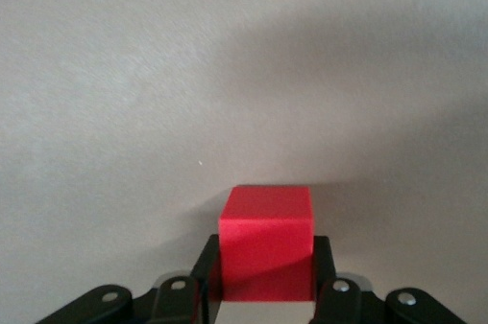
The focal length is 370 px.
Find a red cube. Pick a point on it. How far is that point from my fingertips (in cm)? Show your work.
Where the fingertips would meet: at (268, 273), depth ~ 16.4 cm
Red cube: at (266, 239), depth ~ 14.0 cm
Forward = object depth - fingertip depth = 14.0 - 16.4 = -2.4 cm
Right of the fingertips ~ 0.1 cm
Down from the fingertips ~ -2.2 cm
Distance = sqrt(forward**2 + right**2 + down**2) = sqrt((-2.4)**2 + 0.1**2 + (-2.2)**2) = 3.3 cm
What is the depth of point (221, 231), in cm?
13.9
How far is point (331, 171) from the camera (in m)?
0.171
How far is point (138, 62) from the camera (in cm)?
16.2
